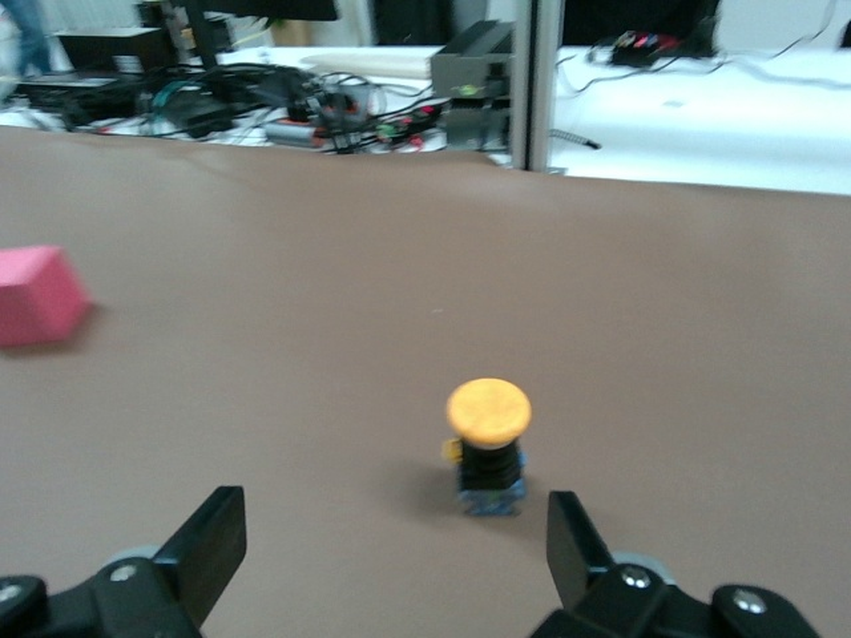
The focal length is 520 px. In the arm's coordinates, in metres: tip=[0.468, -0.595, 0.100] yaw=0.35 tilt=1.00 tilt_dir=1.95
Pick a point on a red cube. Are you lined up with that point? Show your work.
Red cube: at (45, 302)
Going straight down, the gripper lands: below the image
Gap right in the image ≈ -0.305 m
Gap up in the image ≈ 0.251 m
Image right, in the arm's axes = (cos(yaw), sin(yaw)) = (cos(0.35), sin(0.35)) = (0.939, 0.343)
Image up, in the arm's axes = (-sin(yaw), cos(yaw)) = (-0.343, 0.939)
Move = gap right · image right + gap up · image up = -0.305 · (0.939, 0.343) + 0.251 · (-0.343, 0.939) = (-0.372, 0.131) m
Target = tip + move = (0.468, -0.595) + (-0.372, 0.131) = (0.096, -0.464) m
Length of the move = √((-0.372)² + 0.131²) = 0.394 m
Lined up (within 0.02 m)? 0.394 ≥ 0.02, so no
